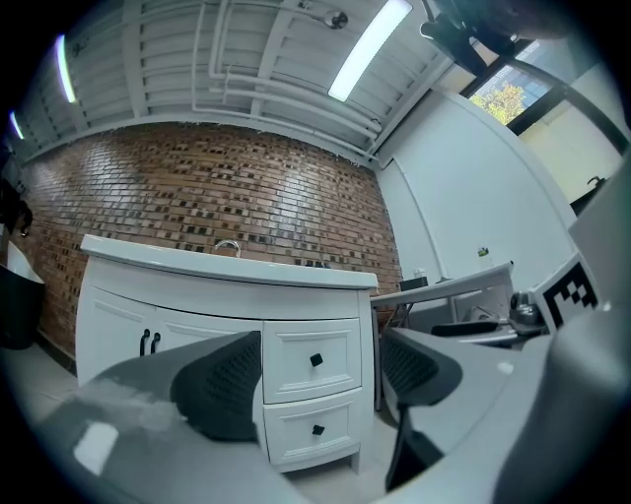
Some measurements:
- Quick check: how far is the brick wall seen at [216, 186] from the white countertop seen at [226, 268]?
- 36.5 inches or so.
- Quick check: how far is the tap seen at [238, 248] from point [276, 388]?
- 28.2 inches or so.
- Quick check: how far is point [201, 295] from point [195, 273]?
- 2.3 inches or so.
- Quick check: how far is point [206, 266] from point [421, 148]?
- 74.0 inches or so.
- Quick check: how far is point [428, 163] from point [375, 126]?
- 32.5 inches or so.
